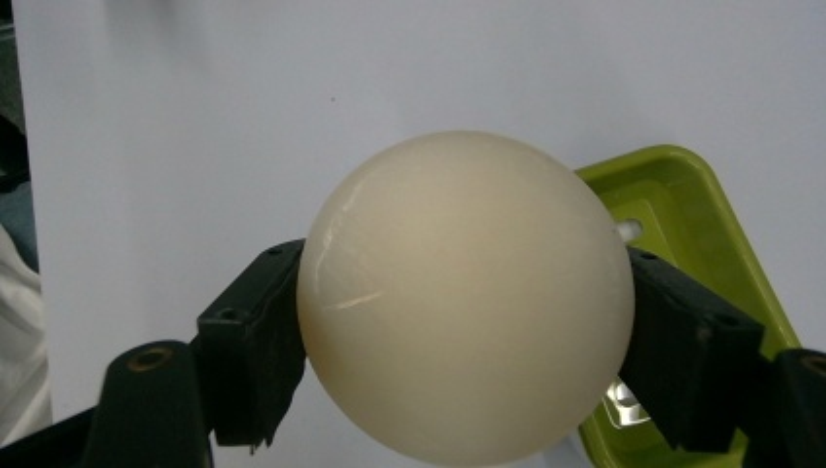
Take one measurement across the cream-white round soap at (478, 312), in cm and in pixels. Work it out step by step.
Physical size ≈ 5.9 cm
Opposite edges: (346, 179), (583, 417)
Size in the image = sqrt((583 - 346)^2 + (417 - 179)^2) = 336 px
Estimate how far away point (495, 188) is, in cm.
7.1
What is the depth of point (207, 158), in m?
0.231
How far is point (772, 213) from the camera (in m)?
0.210
